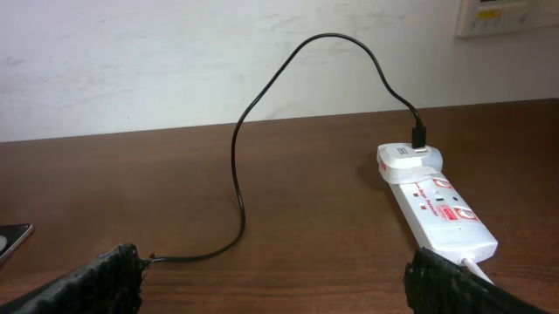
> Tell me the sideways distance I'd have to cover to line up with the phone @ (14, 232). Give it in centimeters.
Around 34.8 cm to the left.
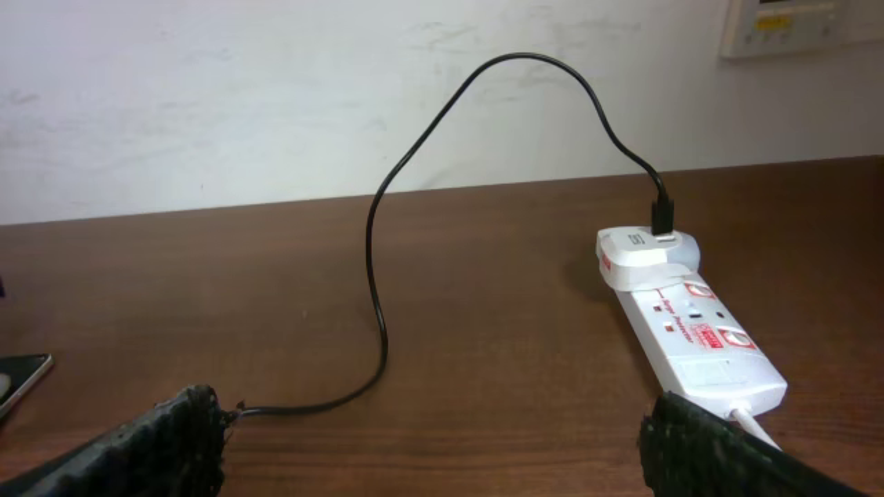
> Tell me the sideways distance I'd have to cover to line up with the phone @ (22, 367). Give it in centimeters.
Around 34.8 cm to the left.
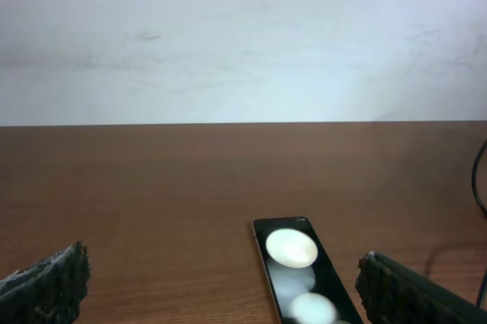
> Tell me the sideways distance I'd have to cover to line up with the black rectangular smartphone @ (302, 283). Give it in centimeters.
Around 7.2 cm to the right.
